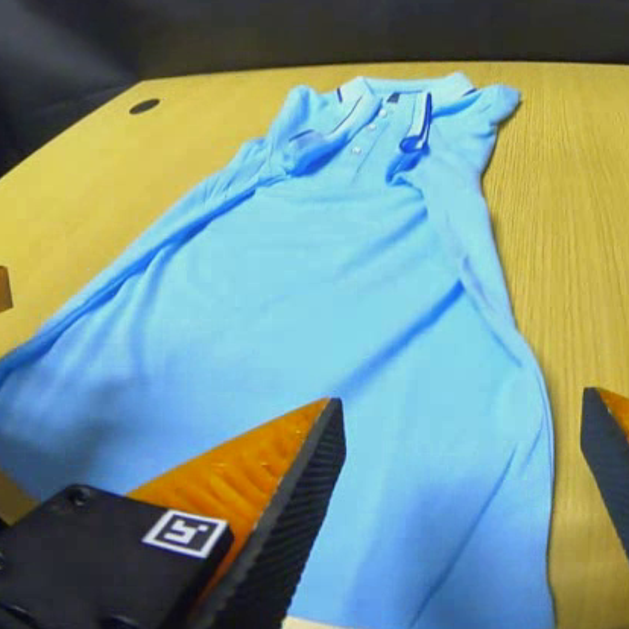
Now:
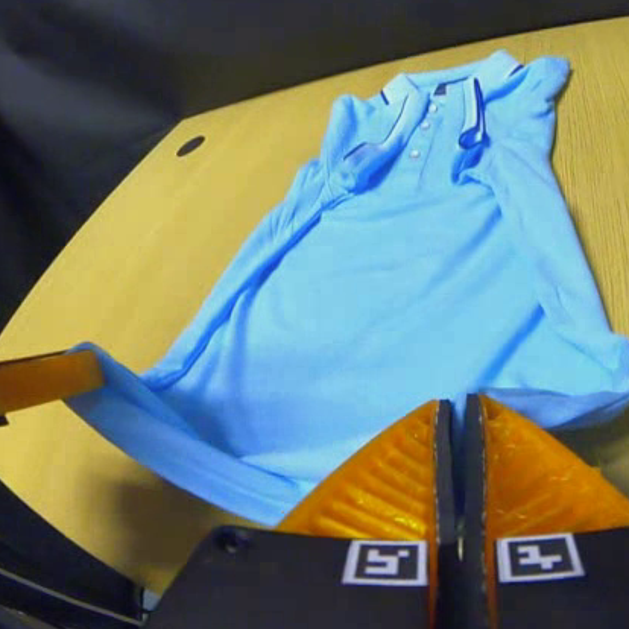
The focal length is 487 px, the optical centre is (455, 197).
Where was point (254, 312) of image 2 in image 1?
[171, 267]
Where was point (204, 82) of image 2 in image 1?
[171, 49]
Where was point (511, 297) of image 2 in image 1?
[419, 290]
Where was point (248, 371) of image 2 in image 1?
[153, 320]
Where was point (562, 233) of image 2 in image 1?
[477, 240]
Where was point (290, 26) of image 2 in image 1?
[268, 12]
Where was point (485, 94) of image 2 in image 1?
[435, 109]
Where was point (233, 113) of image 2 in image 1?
[191, 83]
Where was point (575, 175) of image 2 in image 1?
[502, 194]
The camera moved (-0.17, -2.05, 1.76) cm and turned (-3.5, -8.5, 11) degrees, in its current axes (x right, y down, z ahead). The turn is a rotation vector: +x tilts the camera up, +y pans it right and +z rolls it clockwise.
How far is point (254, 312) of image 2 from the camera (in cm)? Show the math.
Match in image 1: (171, 267)
Lens distortion: too large to triangulate
Depth ≈ 32.8 cm
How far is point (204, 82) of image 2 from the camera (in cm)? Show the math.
Match in image 1: (171, 49)
Lens distortion: too large to triangulate
Depth ≈ 71.4 cm
